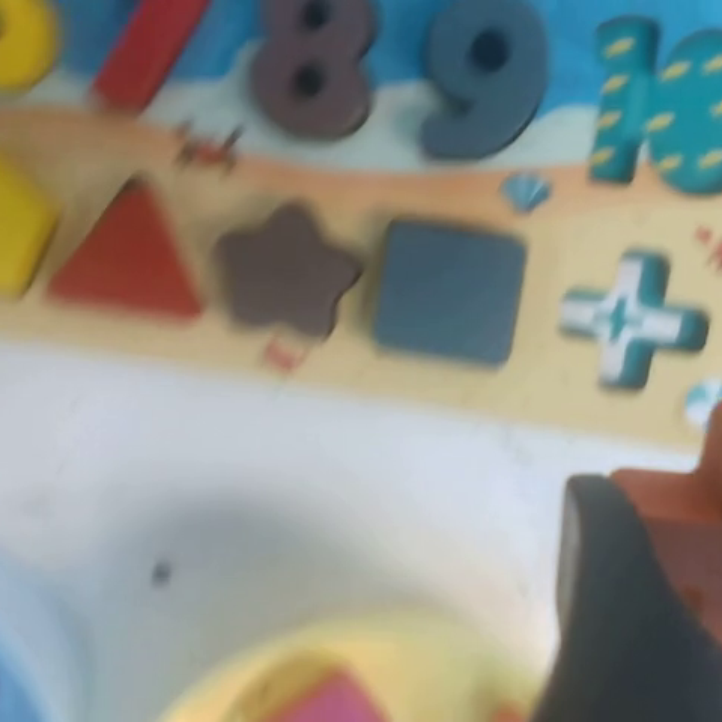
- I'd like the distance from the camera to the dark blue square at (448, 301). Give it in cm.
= 21.9
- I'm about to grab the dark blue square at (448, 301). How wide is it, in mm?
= 33
